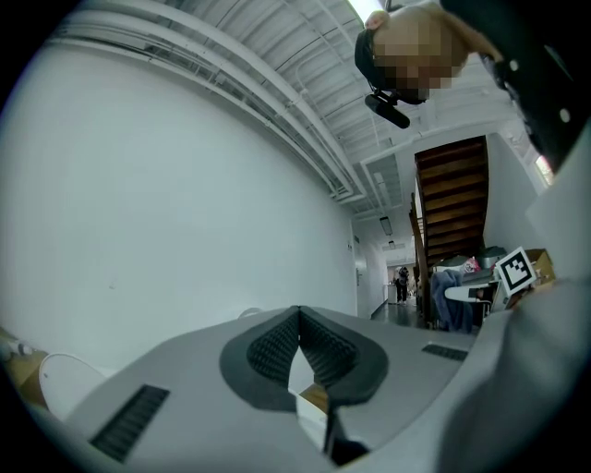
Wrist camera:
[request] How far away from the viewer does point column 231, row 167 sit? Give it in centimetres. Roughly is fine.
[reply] about 88 centimetres
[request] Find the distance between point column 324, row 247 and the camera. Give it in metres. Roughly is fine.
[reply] about 1.65 metres
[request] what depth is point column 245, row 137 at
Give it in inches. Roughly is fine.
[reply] about 40 inches
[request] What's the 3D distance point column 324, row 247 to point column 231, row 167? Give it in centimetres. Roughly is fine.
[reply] about 127 centimetres
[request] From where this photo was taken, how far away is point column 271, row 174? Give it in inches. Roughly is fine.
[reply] about 47 inches
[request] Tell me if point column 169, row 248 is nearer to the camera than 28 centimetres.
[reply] no
